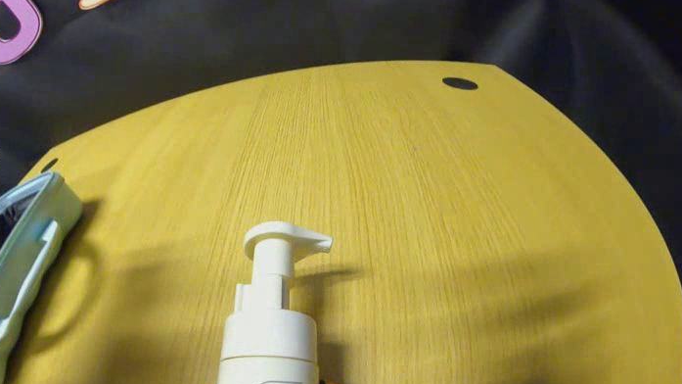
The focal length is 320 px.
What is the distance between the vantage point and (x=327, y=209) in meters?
0.285

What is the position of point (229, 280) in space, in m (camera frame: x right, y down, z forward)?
(-0.090, 0.081, 0.233)

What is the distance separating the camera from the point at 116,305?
21.6 centimetres

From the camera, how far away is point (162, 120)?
0.534m

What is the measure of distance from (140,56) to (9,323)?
2.109ft

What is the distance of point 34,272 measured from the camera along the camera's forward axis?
213 mm

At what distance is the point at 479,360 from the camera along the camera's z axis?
0.539 feet

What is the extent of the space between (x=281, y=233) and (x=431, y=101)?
368mm

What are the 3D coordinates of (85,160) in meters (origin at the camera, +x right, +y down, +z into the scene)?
(-0.507, -0.113, 0.490)

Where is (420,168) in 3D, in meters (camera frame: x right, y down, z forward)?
(0.082, -0.029, 0.316)

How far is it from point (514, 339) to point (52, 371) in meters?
0.408

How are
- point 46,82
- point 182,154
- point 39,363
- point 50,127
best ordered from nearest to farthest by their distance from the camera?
point 39,363 < point 182,154 < point 46,82 < point 50,127

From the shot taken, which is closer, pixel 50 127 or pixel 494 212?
pixel 494 212

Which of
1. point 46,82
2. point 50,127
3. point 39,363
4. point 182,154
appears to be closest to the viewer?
point 39,363

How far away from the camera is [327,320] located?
0.199 m

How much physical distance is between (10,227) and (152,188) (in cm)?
32.2

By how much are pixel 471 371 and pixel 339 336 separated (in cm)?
9.6

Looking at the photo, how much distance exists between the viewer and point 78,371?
0.157m

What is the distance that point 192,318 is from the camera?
0.205 m

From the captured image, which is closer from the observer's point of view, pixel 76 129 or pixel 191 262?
pixel 191 262

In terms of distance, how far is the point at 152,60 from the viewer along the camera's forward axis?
1.814 feet

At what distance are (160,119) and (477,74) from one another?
616mm
